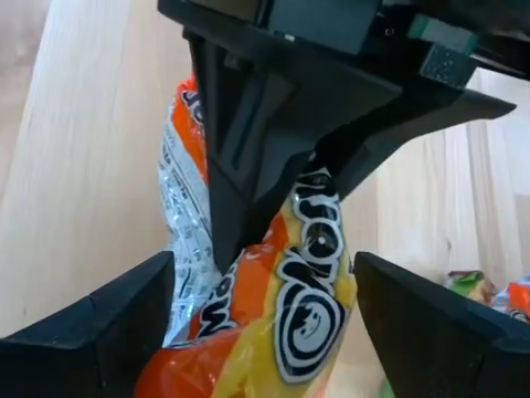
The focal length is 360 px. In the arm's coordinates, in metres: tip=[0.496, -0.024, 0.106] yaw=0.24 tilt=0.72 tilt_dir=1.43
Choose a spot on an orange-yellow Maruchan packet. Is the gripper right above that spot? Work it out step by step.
Orange-yellow Maruchan packet: at (298, 299)
Going straight down, the gripper lands at: (192, 288)
Error right in the image ≈ -0.003 m
Error up in the image ≈ -0.012 m
Image right, in the arm's axes = (cos(yaw), sin(yaw)) = (cos(0.24), sin(0.24)) = (0.971, 0.238)
Image up, in the arm's axes = (-sin(yaw), cos(yaw)) = (-0.238, 0.971)
Move = error right × image right + error up × image up = -0.003 × (0.971, 0.238) + (-0.012) × (-0.238, 0.971) = (0.000, -0.012) m
Target = tip + move = (0.496, -0.024) + (0.000, -0.012) = (0.496, -0.036) m
Distance to move = √(0.000² + (-0.012)²) = 0.012 m
Lined up (within 0.02 m)? 0.012 < 0.02, so yes
